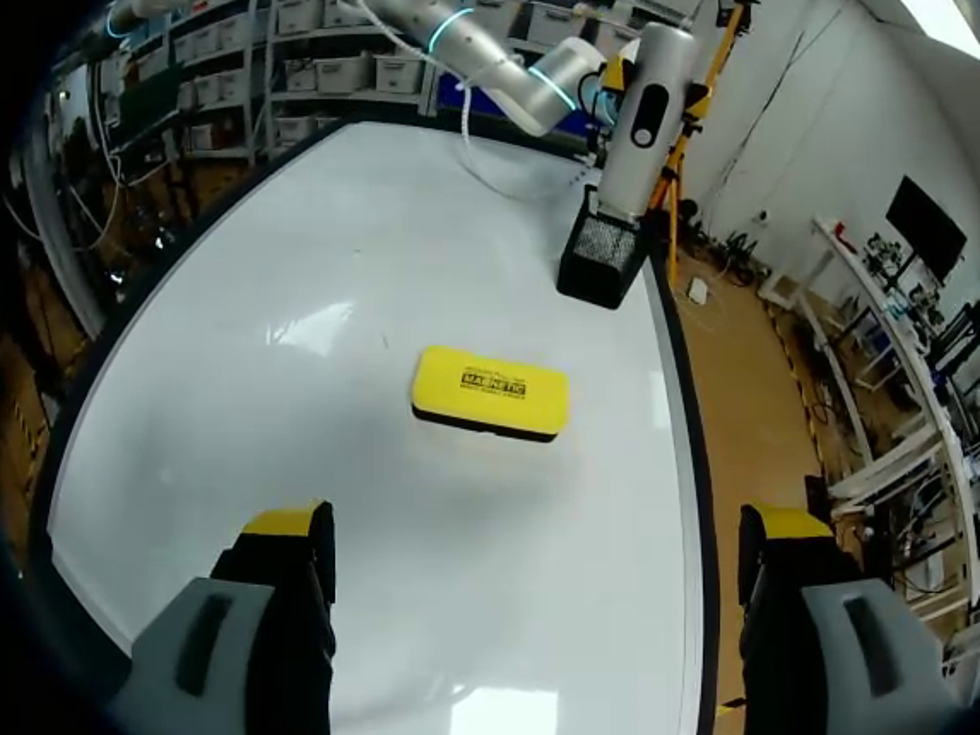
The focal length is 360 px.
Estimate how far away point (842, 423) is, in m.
1.655
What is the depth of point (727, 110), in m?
1.737
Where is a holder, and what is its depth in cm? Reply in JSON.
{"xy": [601, 257], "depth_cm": 34.2}
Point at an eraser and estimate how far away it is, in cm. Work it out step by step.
Pixel: (490, 390)
Edges: (413, 378), (568, 411)
Span in the image = sqrt((568 - 413)^2 + (411 - 378)^2) = 158 px
Physical span ≈ 11.5 cm
Distance from the camera = focal length * physical span / span in the image = 360 * 11.5 / 158 = 26.2 cm
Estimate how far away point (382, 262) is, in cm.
33.6
